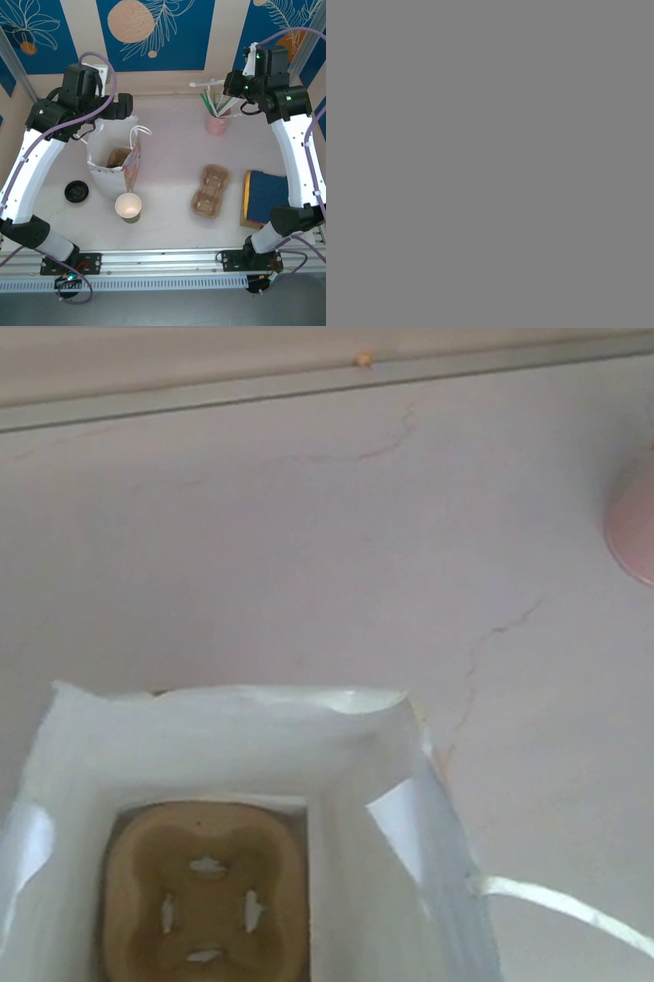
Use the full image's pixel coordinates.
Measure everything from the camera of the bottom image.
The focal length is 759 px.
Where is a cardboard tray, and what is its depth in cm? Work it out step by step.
Pixel: (207, 896)
Edge pixels: (100, 911), (308, 911)
Apparent size = 308 - 100 = 208 px
Actual size ~ 10.9 cm
Distance from the camera = focal length * actual size / apparent size = 759 * 10.9 / 208 = 39.8 cm
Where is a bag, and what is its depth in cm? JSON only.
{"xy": [226, 711], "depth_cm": 24.7}
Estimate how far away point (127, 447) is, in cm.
58.4
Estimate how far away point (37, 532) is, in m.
0.542
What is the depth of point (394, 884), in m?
0.278
